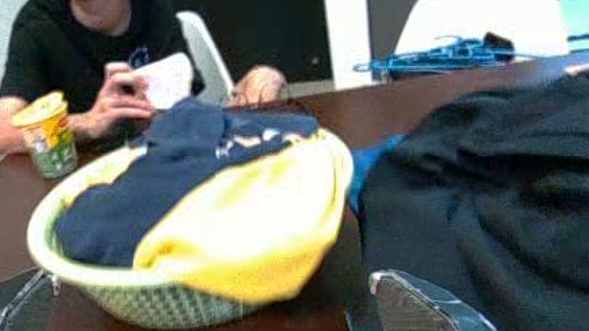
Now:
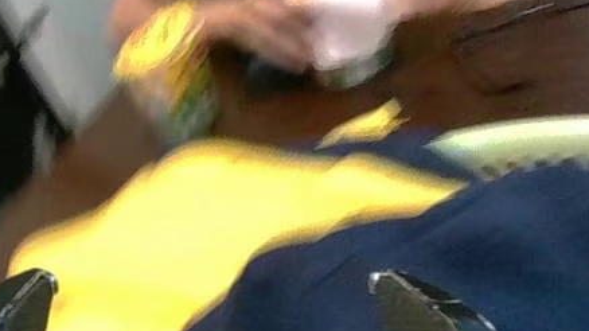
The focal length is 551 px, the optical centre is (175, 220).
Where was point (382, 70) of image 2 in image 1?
hidden
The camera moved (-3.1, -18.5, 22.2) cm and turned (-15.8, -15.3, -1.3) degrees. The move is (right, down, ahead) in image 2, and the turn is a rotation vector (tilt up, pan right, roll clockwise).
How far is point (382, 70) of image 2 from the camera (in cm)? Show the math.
In image 1: hidden, so can't triangulate
Estimated depth ≈ 48.8 cm
